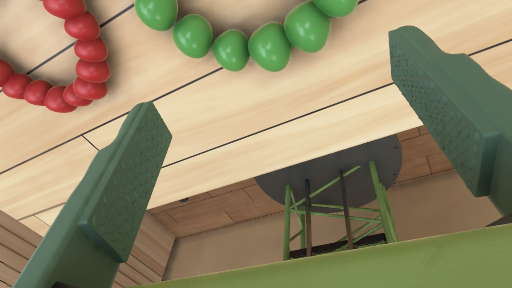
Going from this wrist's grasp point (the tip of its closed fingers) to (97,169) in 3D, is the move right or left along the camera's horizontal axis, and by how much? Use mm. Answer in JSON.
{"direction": "left", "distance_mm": 61}

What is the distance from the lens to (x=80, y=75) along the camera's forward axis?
0.318 metres

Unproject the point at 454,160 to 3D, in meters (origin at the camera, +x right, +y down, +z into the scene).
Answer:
(0.056, 0.005, 0.092)

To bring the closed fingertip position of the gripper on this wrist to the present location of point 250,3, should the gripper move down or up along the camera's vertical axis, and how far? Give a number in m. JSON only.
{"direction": "up", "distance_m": 0.100}

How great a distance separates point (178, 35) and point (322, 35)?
122mm

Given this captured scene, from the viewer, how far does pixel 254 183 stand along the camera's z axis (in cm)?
155.1

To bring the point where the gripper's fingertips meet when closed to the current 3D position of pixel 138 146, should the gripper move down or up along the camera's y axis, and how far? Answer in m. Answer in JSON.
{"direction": "down", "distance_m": 0.025}

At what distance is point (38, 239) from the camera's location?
4.115 ft

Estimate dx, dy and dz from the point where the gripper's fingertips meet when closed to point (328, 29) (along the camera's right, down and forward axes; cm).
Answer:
(5.5, -7.1, 12.4)

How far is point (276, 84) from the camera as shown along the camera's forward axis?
33.7cm

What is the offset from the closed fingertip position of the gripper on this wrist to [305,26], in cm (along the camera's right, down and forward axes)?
(3.4, -6.9, 11.3)

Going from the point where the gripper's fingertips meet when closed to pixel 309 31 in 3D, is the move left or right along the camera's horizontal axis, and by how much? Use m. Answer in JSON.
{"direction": "right", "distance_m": 0.037}

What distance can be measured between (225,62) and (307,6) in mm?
83

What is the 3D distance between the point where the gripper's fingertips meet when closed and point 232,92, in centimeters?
21.0

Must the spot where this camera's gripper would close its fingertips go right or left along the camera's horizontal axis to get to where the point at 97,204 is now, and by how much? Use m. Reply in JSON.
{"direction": "left", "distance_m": 0.054}

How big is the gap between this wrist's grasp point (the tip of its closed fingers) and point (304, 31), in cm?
13.6

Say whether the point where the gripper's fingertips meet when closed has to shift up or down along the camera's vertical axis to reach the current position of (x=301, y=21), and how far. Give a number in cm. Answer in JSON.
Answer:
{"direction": "up", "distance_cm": 7.3}

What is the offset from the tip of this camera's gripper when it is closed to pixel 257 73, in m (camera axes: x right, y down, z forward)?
(-0.004, -0.048, 0.187)

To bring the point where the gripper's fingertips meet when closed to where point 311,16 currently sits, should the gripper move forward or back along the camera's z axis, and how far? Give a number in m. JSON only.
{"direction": "forward", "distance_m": 0.112}
